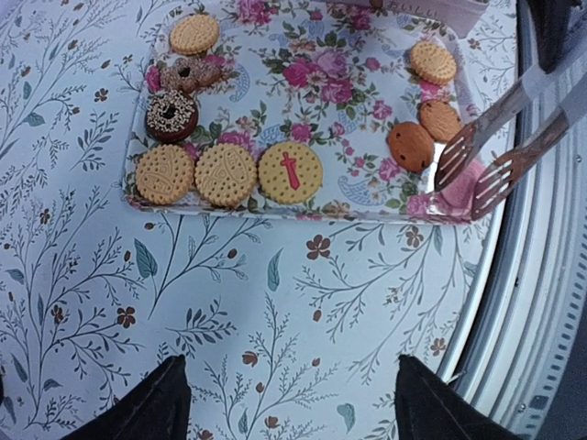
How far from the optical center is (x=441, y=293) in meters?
0.23

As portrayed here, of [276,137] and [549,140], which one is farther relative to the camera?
[276,137]

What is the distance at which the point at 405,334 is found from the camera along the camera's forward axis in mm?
221

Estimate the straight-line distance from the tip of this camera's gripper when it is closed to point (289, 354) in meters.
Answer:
0.13

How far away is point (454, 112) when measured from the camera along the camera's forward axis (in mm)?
247

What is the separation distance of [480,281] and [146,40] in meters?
0.39

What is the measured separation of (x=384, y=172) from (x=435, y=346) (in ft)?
0.48

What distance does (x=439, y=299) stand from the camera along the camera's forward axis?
0.23 m

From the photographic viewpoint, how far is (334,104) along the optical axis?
9.73 inches

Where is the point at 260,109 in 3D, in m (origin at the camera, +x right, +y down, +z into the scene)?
(-0.025, -0.087, 0.246)

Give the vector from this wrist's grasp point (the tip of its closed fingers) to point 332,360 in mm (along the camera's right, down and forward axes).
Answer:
(31, 57, 123)

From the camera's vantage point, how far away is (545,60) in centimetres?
9.3

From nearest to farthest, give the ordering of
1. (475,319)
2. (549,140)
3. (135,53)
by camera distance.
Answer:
(549,140) → (475,319) → (135,53)

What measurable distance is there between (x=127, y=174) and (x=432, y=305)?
0.26 meters

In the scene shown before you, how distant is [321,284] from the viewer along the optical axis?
0.744 ft

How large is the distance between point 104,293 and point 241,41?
9.97 inches

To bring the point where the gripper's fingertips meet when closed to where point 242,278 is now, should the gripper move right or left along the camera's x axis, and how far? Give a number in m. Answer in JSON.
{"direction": "left", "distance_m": 0.036}

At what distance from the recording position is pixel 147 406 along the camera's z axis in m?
0.06

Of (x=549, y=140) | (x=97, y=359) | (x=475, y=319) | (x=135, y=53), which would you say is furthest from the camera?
(x=135, y=53)

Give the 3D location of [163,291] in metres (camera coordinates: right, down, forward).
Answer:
(-0.098, 0.058, 0.223)

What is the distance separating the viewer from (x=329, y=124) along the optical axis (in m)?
0.24

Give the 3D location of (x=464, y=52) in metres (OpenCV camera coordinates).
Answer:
(0.186, -0.176, 0.269)

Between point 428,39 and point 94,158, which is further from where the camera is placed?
point 428,39

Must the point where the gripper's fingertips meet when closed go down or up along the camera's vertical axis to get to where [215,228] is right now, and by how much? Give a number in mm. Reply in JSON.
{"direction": "up", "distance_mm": 42}

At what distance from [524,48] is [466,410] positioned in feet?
1.42

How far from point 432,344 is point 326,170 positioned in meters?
0.17
